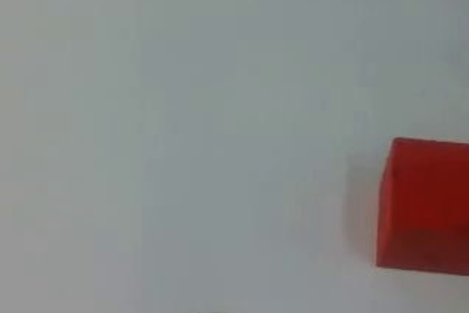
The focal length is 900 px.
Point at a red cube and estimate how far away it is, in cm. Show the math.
Position in the image: (438, 220)
Opposite edges: (433, 270), (444, 142)
Size in the image = √((444 − 433)² + (270 − 142)²) = 128 px
Actual size ≈ 6.4 cm
Distance from the camera = focal length × actual size / size in the image = 900 × 6.4 / 128 = 45.0 cm
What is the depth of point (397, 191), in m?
0.423
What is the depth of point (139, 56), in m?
0.523
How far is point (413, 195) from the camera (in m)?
0.421
